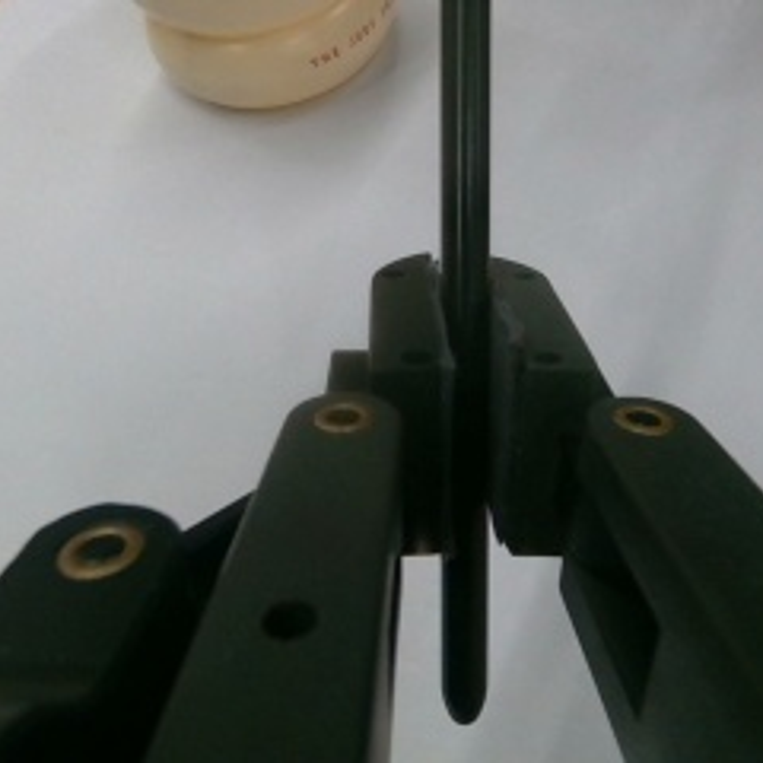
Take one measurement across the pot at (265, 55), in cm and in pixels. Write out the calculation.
Actual size ≈ 8.4 cm
Opposite edges: (157, 55), (373, 55)
Apparent size = 373 - 157 = 216 px
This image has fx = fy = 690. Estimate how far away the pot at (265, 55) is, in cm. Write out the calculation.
Distance from the camera = focal length × actual size / apparent size = 690 × 8.4 / 216 = 26.8 cm
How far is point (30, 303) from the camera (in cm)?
24.3
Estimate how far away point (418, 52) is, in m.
0.282
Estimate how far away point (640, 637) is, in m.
0.069
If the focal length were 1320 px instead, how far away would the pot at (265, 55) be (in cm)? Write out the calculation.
Distance from the camera = focal length × actual size / apparent size = 1320 × 8.4 / 216 = 51.3 cm
